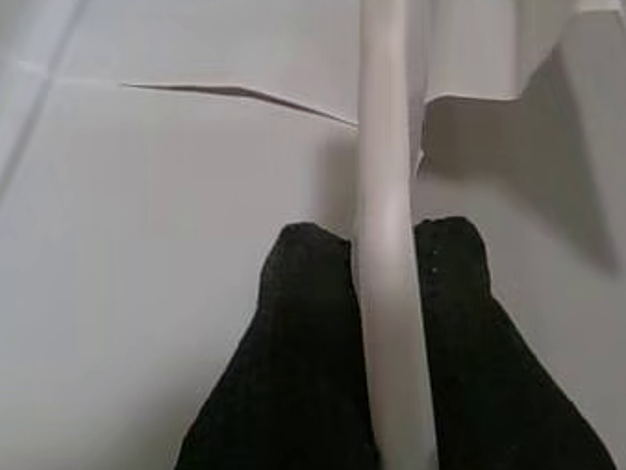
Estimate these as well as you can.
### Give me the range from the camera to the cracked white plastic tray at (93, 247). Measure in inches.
6.8 inches

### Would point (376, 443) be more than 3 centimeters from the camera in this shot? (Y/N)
Y

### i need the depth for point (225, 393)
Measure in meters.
0.067 meters

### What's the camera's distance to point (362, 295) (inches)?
2.9 inches

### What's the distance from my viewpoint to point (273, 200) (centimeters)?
17.0 centimeters

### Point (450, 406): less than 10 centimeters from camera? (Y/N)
Y

